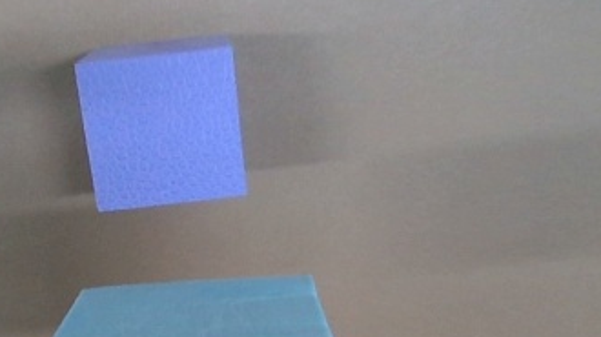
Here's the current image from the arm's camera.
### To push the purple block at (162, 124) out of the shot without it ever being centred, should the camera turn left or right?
Right.

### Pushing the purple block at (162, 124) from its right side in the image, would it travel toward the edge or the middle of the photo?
The edge.

